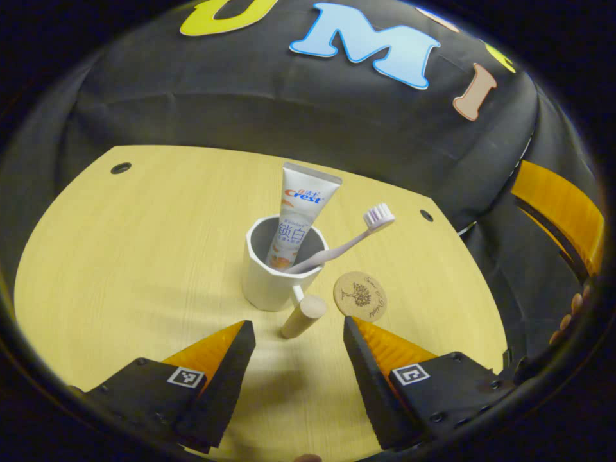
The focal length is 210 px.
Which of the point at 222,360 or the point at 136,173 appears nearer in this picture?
the point at 222,360

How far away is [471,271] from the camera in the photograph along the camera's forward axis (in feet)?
1.43

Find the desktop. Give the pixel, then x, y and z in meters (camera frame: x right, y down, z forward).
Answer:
(145,256), at (-0.217, 0.038, 0.209)

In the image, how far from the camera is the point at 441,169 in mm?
578

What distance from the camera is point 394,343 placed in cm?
9.7

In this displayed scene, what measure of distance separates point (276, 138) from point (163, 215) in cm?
37.8

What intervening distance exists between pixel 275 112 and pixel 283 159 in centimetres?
15.3

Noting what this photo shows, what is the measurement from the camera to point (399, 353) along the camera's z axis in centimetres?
8.4

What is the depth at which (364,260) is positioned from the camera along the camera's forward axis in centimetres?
33.1

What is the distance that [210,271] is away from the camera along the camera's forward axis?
0.764 feet

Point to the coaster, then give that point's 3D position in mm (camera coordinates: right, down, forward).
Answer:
(360, 296), at (77, 106, 276)

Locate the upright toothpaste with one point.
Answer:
(302, 205)

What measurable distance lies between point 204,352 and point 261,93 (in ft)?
1.86

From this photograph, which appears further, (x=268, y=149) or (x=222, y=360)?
(x=268, y=149)

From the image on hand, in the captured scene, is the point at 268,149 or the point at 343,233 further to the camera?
the point at 268,149

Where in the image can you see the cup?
(273, 276)

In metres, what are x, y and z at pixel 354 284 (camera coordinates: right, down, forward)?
(0.069, 0.089, 0.288)

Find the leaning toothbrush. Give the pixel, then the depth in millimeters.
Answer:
(330, 254), 151 millimeters

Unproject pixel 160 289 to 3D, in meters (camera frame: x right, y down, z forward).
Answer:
(-0.174, 0.077, 0.188)

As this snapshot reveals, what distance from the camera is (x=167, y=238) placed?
243 mm

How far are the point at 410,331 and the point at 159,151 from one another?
732 millimetres

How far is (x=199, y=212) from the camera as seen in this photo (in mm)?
299
